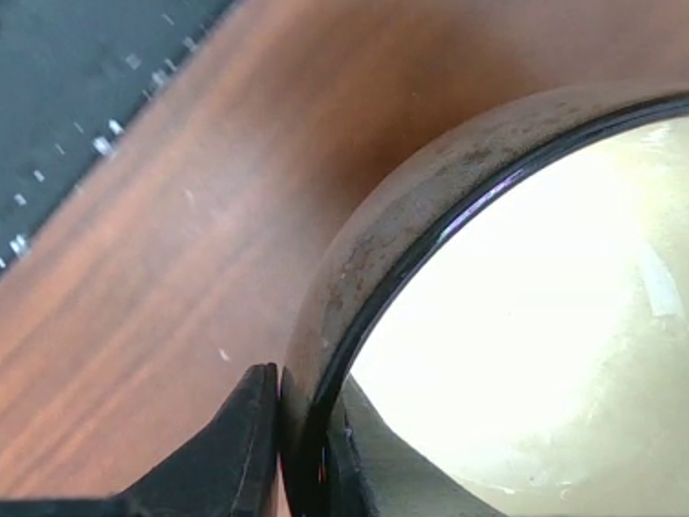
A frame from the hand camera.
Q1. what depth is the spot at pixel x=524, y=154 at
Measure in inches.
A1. 4.1 inches

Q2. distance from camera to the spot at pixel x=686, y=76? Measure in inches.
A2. 8.4 inches

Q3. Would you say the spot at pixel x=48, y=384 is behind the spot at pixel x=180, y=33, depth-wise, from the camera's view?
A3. Yes

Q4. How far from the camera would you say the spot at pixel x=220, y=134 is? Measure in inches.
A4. 8.1 inches

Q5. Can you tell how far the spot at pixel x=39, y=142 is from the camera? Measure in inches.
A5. 7.8 inches

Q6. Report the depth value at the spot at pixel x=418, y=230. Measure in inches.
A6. 4.1 inches

